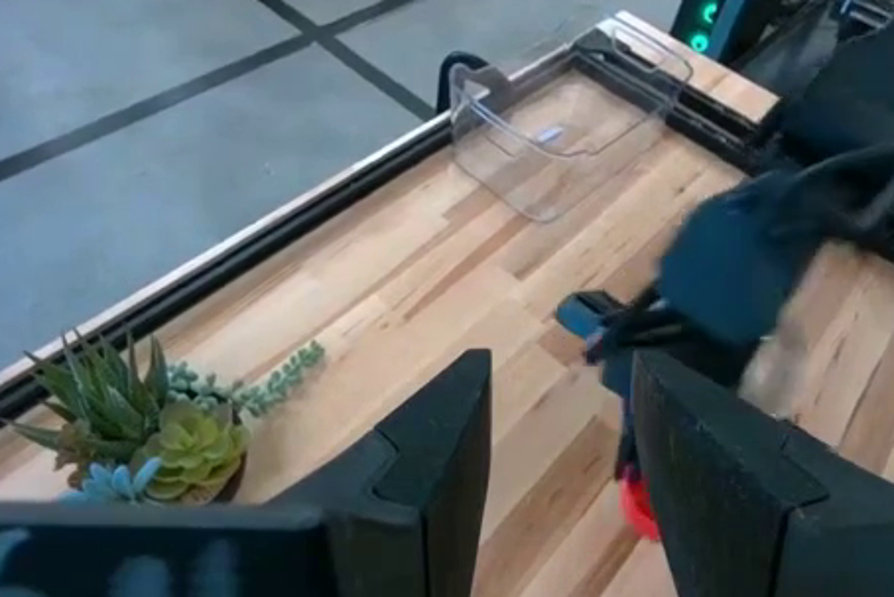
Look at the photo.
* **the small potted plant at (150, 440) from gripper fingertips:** 388 millimeters.
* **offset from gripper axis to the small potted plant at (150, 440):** 241 millimeters to the left, then 184 millimeters down.
